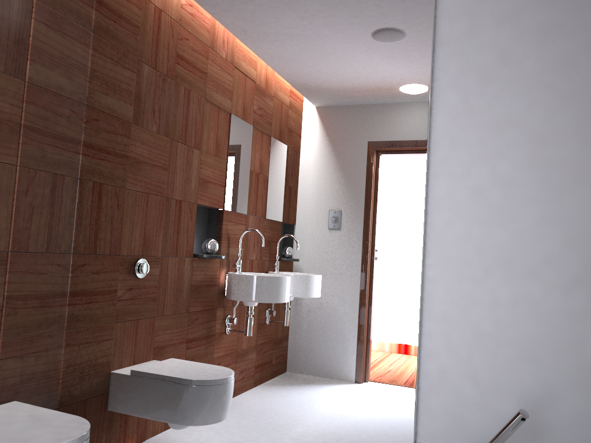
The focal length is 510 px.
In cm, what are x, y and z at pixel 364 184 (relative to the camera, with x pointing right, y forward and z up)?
(23, 170, 12)

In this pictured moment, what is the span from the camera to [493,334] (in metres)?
1.54

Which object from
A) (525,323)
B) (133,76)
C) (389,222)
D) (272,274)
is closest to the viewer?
(525,323)

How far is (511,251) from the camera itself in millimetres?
1538

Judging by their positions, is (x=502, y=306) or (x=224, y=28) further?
(x=224, y=28)

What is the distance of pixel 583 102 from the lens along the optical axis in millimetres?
1500

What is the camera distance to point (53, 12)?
201cm

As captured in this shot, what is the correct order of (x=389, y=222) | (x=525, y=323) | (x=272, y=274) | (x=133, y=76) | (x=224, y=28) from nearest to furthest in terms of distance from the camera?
(x=525, y=323) → (x=389, y=222) → (x=272, y=274) → (x=224, y=28) → (x=133, y=76)

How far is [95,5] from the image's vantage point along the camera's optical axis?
2.21 metres

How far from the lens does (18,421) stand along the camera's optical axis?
1.59m

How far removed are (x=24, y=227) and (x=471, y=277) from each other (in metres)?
1.61

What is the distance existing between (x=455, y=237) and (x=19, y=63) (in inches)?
65.7

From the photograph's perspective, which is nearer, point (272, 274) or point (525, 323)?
point (525, 323)

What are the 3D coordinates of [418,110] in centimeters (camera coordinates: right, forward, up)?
(40, 166, 36)

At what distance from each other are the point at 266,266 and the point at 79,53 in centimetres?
122

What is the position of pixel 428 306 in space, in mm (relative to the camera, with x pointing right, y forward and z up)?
(419, 1613, -267)

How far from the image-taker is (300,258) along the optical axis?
1762mm

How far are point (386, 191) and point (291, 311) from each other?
20.5 inches

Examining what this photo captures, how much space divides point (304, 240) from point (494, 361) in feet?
2.32

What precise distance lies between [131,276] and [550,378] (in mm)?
1506

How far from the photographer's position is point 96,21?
220cm

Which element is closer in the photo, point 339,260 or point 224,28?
point 339,260

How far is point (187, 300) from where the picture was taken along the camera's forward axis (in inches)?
75.4
